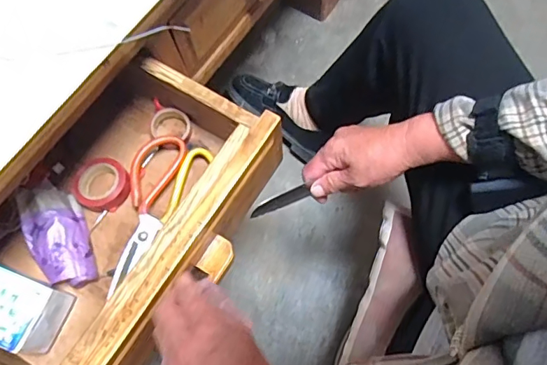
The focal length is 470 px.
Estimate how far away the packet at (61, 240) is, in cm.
54.4
